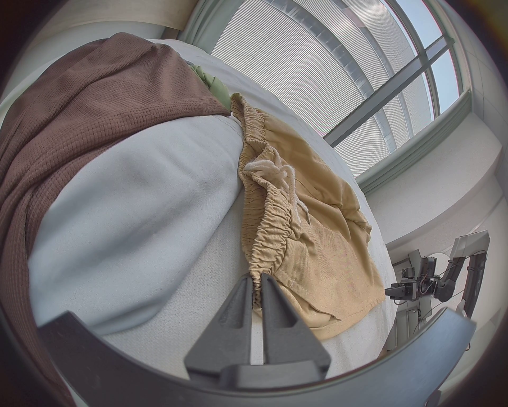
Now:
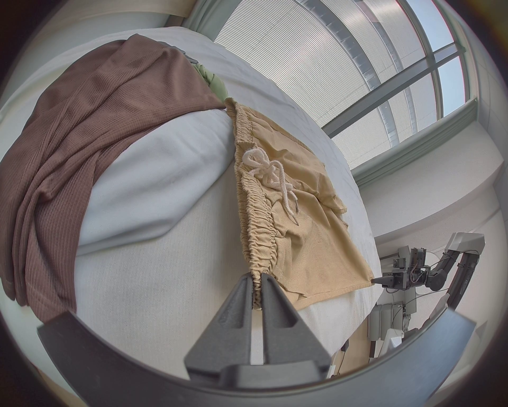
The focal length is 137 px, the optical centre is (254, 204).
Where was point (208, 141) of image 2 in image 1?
[211, 157]
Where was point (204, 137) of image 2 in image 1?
[204, 152]
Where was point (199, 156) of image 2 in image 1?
[198, 182]
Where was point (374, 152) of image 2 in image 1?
[375, 159]
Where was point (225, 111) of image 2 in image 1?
[231, 117]
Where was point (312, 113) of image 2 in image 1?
[312, 124]
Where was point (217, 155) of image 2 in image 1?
[224, 178]
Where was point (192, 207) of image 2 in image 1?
[192, 265]
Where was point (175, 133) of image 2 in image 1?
[158, 146]
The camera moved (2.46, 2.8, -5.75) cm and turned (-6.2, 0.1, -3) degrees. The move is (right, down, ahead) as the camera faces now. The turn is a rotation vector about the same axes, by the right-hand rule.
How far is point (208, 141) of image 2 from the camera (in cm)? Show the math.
In image 1: (211, 157)
Lens distortion: small
With the camera's turn undone = (211, 157) rotated by (6.2, -0.1, 3) degrees = (212, 137)
Disparity in x = 212 - 208 = 4 px, too small to triangulate
Estimated depth ~ 16.7 cm
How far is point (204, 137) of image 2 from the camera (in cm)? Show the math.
In image 1: (204, 152)
Lens distortion: too large to triangulate
Estimated depth ~ 16.1 cm
